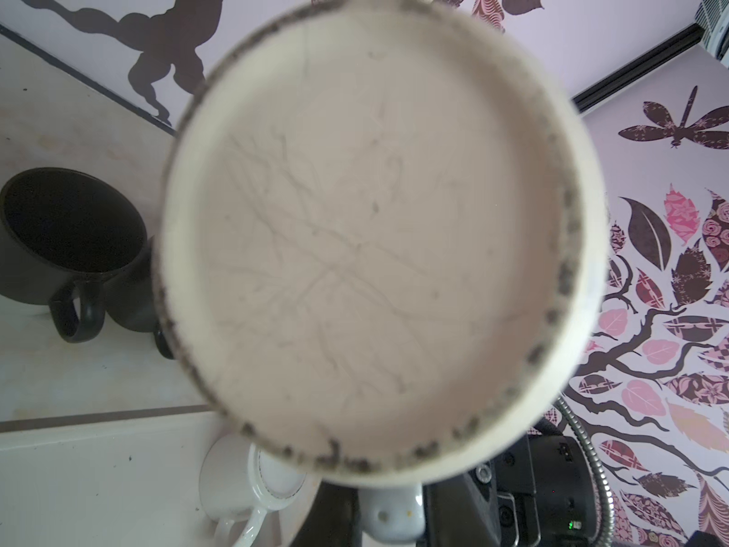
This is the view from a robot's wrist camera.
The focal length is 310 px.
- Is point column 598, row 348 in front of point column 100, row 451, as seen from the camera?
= No.
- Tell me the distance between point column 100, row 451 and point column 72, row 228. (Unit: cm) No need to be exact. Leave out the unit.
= 19
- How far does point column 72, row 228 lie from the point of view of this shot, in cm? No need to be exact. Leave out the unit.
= 30
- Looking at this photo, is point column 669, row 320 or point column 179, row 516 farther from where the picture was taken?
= point column 669, row 320
